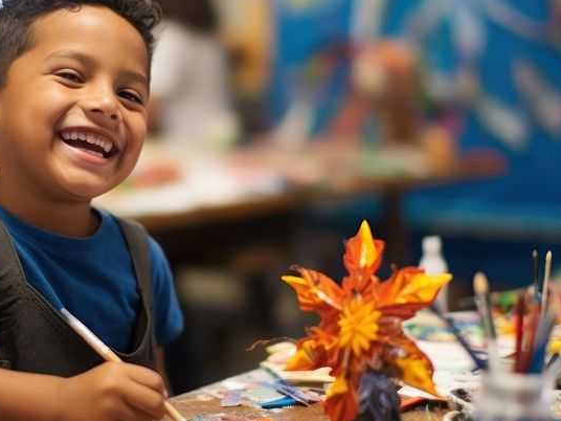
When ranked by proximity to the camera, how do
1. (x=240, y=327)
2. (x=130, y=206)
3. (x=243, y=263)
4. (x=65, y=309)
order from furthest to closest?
1. (x=240, y=327)
2. (x=243, y=263)
3. (x=130, y=206)
4. (x=65, y=309)

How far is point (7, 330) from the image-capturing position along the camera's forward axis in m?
1.28

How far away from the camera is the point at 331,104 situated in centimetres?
652

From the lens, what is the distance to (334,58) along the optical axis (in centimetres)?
648

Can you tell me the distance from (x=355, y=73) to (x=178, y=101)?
167 centimetres

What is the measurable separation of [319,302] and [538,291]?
57cm

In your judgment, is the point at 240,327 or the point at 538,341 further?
the point at 240,327

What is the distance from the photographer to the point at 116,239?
4.95ft

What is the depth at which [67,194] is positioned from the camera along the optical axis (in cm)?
136

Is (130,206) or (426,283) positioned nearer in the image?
(426,283)

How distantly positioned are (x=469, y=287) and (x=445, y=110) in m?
1.15

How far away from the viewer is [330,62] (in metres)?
6.50

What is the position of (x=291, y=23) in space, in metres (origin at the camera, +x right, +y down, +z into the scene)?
(0.07, -1.22, 6.66)

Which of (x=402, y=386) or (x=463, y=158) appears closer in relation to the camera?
(x=402, y=386)

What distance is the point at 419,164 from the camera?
5038 mm

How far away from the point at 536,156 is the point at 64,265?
15.6ft

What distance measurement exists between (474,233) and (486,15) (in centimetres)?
124

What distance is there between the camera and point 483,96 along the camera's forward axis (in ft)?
19.5

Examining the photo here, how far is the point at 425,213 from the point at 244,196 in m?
2.62

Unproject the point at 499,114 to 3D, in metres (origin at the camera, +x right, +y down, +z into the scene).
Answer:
(1.23, -0.54, 5.88)

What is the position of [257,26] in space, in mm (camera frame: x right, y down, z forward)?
(-160, -1279, 7105)

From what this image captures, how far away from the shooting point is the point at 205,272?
4136 mm

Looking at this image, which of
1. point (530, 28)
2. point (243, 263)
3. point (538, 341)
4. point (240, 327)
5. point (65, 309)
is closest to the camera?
point (538, 341)
